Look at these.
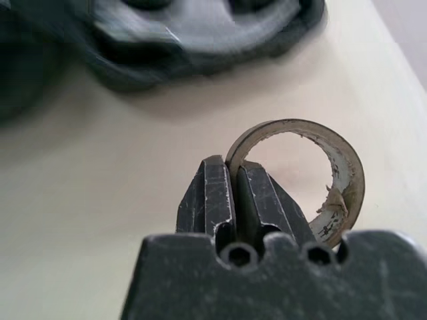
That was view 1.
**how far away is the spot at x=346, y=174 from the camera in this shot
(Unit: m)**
It's 0.098 meters away.

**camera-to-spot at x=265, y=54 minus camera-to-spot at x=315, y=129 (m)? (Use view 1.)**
Around 0.053 meters, I think.

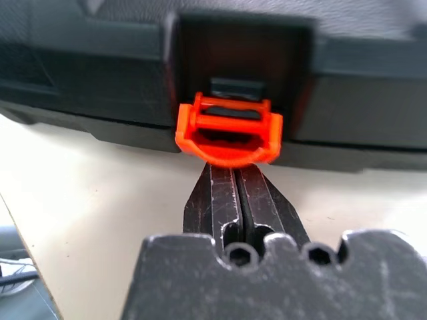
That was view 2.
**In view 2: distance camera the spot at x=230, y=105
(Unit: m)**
About 0.075 meters from the camera.

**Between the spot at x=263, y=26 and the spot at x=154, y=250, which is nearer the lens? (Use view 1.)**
That would be the spot at x=154, y=250.

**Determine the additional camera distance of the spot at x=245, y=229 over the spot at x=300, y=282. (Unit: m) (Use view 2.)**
About 0.022 meters further away.

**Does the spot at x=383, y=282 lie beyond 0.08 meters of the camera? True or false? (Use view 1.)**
false

